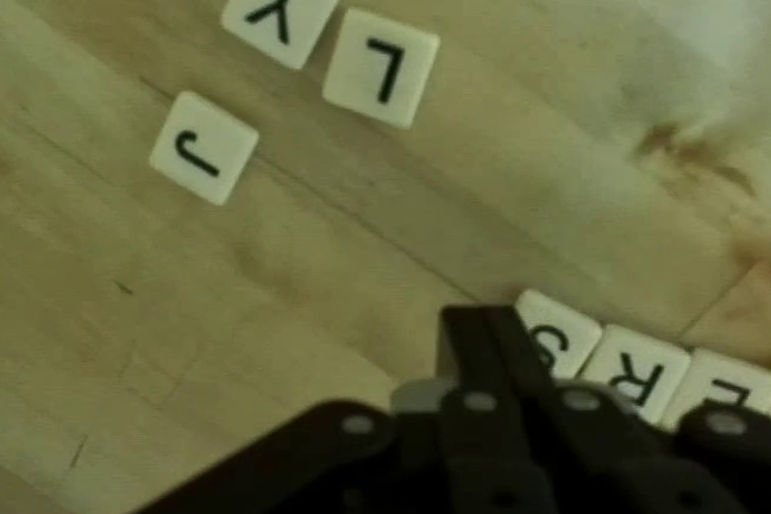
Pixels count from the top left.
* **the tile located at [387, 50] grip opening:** 2 centimetres
